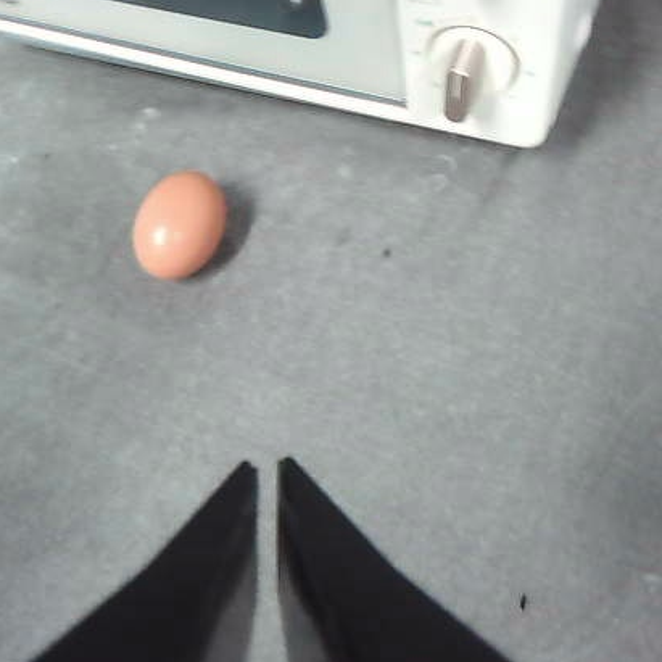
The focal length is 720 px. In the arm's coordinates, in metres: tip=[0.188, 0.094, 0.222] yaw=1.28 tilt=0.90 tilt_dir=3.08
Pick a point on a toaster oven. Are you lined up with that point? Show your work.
Toaster oven: at (438, 26)
Going straight down, the gripper lands at: (399, 609)
Error right in the image ≈ 0.044 m
Error up in the image ≈ 0.202 m
Image right, in the arm's axes = (cos(yaw), sin(yaw)) = (cos(1.28), sin(1.28)) = (0.287, 0.958)
Image up, in the arm's axes = (-sin(yaw), cos(yaw)) = (-0.958, 0.287)
Move = error right × image right + error up × image up = 0.044 × (0.287, 0.958) + 0.202 × (-0.958, 0.287) = (-0.181, 0.100) m
Target = tip + move = (0.188, 0.094) + (-0.181, 0.100) = (0.007, 0.194) m
Length of the move = √((-0.181)² + 0.100²) = 0.207 m
Lined up (within 0.02 m)? 0.207 ≥ 0.02, so no
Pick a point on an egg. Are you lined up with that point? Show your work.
Egg: at (181, 216)
Going straight down, the gripper lands at: (399, 609)
Error right in the image ≈ -0.085 m
Error up in the image ≈ 0.173 m
Image right, in the arm's axes = (cos(yaw), sin(yaw)) = (cos(1.28), sin(1.28)) = (0.287, 0.958)
Image up, in the arm's axes = (-sin(yaw), cos(yaw)) = (-0.958, 0.287)
Move = error right × image right + error up × image up = -0.085 × (0.287, 0.958) + 0.173 × (-0.958, 0.287) = (-0.190, -0.032) m
Target = tip + move = (0.188, 0.094) + (-0.190, -0.032) = (-0.002, 0.062) m
Length of the move = √((-0.190)² + (-0.032)²) = 0.193 m
Lined up (within 0.02 m)? 0.193 ≥ 0.02, so no
